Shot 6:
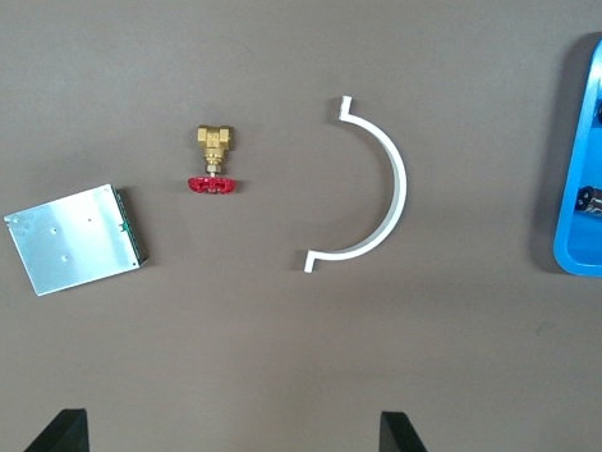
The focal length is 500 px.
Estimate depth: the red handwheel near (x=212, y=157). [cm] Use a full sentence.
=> The distance between the camera and the red handwheel near (x=212, y=157) comes out to 54.0 centimeters.
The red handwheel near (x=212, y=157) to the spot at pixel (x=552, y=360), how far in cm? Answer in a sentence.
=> The vector from the red handwheel near (x=212, y=157) to the spot at pixel (x=552, y=360) has a length of 48.2 centimeters.
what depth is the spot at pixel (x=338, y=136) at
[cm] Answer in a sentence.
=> In camera coordinates, the spot at pixel (x=338, y=136) has a depth of 56.7 centimeters.
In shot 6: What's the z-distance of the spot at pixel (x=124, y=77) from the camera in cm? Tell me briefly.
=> The spot at pixel (x=124, y=77) sits 54.6 centimeters from the camera.
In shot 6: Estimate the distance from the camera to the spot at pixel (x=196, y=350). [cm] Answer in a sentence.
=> The spot at pixel (x=196, y=350) is at a depth of 60.8 centimeters.
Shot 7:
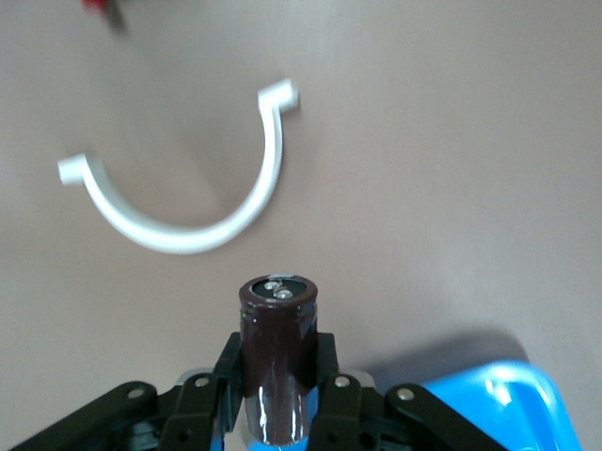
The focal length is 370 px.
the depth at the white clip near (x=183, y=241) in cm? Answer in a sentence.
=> Measured from the camera, the white clip near (x=183, y=241) is 28.6 centimeters away.
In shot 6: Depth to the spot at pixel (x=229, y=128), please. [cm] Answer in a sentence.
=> Measured from the camera, the spot at pixel (x=229, y=128) is 56.0 centimeters away.
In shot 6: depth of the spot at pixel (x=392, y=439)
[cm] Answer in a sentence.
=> The spot at pixel (x=392, y=439) appears at a camera distance of 13.4 centimeters.
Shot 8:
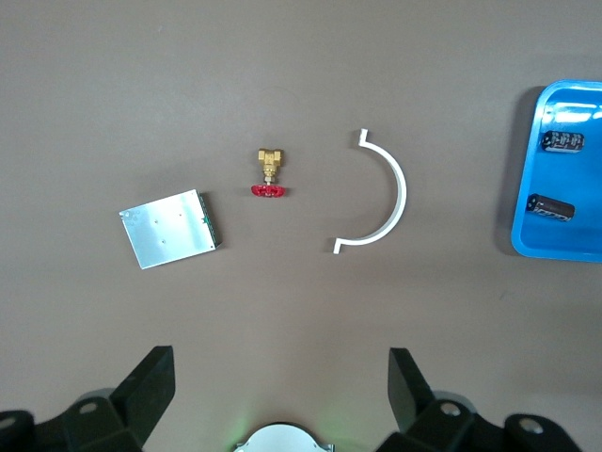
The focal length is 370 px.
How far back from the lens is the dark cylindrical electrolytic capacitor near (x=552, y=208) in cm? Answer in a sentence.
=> Looking through the camera, the dark cylindrical electrolytic capacitor near (x=552, y=208) is about 55.4 centimeters away.
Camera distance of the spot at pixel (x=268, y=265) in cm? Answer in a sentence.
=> The spot at pixel (x=268, y=265) has a depth from the camera of 61.8 centimeters.
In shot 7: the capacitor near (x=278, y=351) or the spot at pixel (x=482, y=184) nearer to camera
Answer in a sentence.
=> Depth-wise, of the capacitor near (x=278, y=351) and the spot at pixel (x=482, y=184), the nearer is the capacitor near (x=278, y=351).
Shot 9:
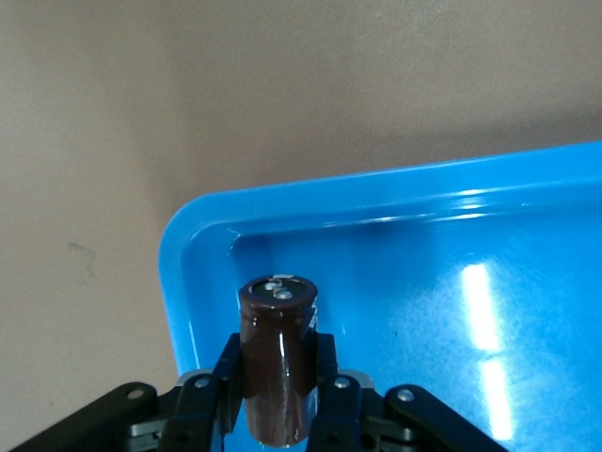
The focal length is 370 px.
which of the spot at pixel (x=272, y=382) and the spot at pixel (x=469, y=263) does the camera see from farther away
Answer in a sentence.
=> Of the spot at pixel (x=272, y=382) and the spot at pixel (x=469, y=263), the more distant from the viewpoint is the spot at pixel (x=469, y=263).
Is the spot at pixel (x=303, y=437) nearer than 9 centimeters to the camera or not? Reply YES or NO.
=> NO.
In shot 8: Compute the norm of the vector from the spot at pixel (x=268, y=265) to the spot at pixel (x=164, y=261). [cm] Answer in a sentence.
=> The distance of the spot at pixel (x=268, y=265) from the spot at pixel (x=164, y=261) is about 16.7 centimeters.
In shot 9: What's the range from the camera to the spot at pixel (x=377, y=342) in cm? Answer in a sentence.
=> The spot at pixel (x=377, y=342) is at a depth of 18.0 centimeters.
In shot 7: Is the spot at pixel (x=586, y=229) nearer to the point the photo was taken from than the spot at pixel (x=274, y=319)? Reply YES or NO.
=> NO.
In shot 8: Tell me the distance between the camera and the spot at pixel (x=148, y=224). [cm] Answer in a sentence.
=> The range from the camera to the spot at pixel (x=148, y=224) is 57.1 centimeters.
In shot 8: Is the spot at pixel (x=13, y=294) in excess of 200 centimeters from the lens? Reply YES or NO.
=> NO.
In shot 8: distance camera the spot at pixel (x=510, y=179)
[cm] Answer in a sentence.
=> From the lens, the spot at pixel (x=510, y=179) is about 57.7 centimeters away.
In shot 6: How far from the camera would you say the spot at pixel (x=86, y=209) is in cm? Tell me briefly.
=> The spot at pixel (x=86, y=209) sits 53.3 centimeters from the camera.
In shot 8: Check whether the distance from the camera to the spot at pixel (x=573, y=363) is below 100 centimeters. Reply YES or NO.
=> YES.
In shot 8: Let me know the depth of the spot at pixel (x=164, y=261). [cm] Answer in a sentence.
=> The distance from the camera to the spot at pixel (x=164, y=261) is 58.3 centimeters.
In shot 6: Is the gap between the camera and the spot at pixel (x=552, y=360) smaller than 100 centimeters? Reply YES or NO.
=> YES.
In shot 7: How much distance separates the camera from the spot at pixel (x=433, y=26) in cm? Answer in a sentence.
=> The spot at pixel (x=433, y=26) appears at a camera distance of 25.5 centimeters.
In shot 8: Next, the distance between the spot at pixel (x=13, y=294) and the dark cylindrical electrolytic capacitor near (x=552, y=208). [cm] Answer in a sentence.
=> The distance from the spot at pixel (x=13, y=294) to the dark cylindrical electrolytic capacitor near (x=552, y=208) is 91.4 centimeters.
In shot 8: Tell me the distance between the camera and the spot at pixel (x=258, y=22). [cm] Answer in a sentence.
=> The distance from the camera to the spot at pixel (x=258, y=22) is 54.2 centimeters.
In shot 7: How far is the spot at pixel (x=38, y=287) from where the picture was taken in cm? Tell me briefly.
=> The depth of the spot at pixel (x=38, y=287) is 34.1 centimeters.
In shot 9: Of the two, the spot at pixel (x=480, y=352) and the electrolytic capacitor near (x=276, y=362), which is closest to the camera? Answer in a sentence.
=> Between the spot at pixel (x=480, y=352) and the electrolytic capacitor near (x=276, y=362), the lens is nearest to the electrolytic capacitor near (x=276, y=362).
